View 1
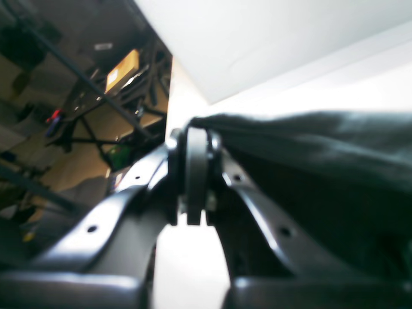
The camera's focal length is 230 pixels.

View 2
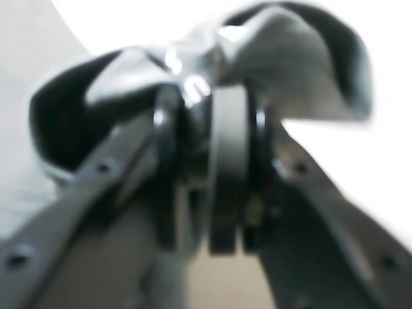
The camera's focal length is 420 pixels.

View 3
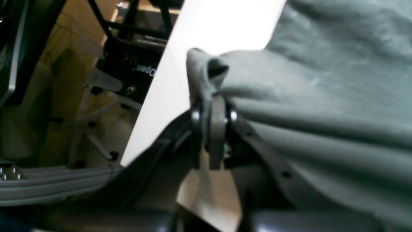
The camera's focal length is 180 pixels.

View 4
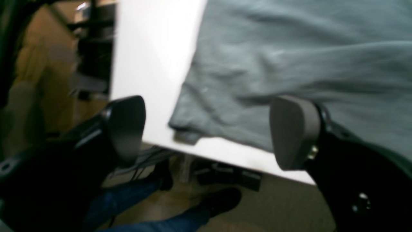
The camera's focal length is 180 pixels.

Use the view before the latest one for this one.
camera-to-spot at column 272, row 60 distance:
19.0 centimeters
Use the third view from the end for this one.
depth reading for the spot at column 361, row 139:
37.7 centimeters
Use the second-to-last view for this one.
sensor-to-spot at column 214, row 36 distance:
24.5 centimeters
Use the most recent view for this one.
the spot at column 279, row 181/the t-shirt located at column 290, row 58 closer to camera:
the t-shirt located at column 290, row 58
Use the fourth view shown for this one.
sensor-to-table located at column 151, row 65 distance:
24.8 centimeters
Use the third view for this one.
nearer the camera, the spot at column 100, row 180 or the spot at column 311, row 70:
the spot at column 311, row 70
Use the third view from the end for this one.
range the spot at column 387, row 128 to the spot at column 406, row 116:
2.2 centimeters
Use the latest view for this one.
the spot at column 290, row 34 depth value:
17.3 centimeters
